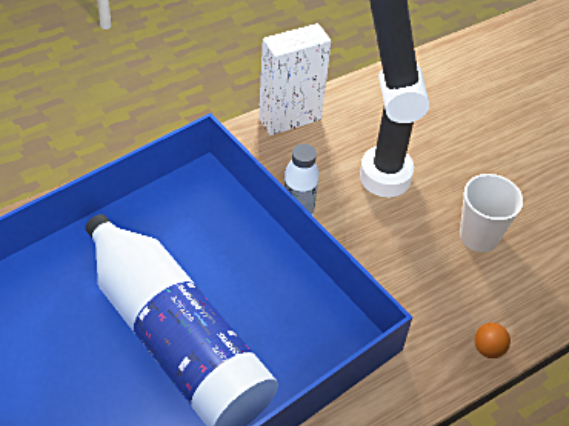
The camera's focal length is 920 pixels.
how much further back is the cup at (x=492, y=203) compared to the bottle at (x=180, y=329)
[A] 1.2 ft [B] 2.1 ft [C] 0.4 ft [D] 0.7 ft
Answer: D
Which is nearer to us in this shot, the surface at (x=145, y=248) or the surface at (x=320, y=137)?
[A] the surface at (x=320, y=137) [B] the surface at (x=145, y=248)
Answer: B
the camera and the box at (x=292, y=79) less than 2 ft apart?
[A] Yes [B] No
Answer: B
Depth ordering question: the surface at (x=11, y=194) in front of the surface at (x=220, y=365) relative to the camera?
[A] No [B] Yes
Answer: A
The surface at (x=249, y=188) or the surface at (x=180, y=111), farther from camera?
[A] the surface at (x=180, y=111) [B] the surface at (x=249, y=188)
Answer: A
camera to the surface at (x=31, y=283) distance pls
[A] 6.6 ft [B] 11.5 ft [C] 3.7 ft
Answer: C
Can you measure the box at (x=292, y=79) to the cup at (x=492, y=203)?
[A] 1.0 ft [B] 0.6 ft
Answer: A
